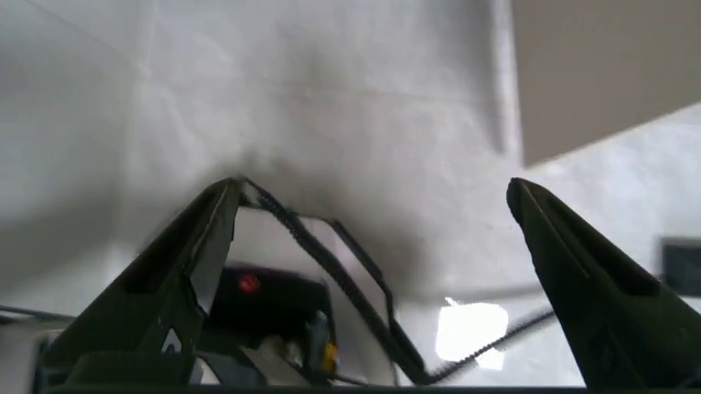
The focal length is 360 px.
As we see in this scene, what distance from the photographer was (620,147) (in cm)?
71.3

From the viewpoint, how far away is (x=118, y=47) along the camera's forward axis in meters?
0.815

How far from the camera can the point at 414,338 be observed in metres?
0.755

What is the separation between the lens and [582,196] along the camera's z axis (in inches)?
28.16

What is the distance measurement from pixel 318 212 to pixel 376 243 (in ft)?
0.480

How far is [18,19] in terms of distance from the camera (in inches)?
24.56

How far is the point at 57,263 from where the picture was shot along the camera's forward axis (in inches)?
29.36

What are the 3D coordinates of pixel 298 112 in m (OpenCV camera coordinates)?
(-0.118, -0.197, 0.834)

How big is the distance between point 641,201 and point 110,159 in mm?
1143

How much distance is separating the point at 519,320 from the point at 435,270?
0.191 metres

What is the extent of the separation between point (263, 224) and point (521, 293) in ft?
1.747

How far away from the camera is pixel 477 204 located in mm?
748

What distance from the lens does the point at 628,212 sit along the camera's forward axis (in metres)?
0.696

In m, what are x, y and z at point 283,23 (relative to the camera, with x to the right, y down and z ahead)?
(-0.158, -0.415, 0.853)

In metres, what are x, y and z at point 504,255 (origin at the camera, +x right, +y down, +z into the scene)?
(0.319, 0.122, 0.732)

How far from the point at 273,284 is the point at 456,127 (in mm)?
501

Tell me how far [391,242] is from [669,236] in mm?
531

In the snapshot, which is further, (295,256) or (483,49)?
(483,49)

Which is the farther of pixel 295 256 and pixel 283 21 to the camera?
pixel 283 21

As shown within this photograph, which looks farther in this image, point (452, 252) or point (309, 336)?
point (452, 252)

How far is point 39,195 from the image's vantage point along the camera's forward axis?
2.270ft
